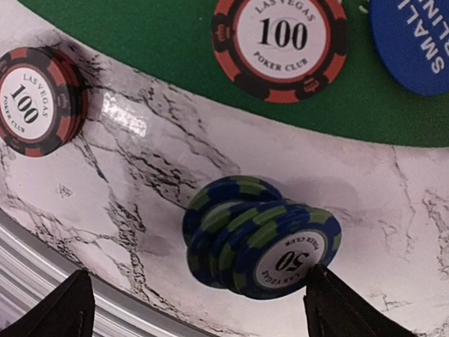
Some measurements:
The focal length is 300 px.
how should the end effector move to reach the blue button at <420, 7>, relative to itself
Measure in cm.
7.3 to the right; 9.5 up; 2.2 forward
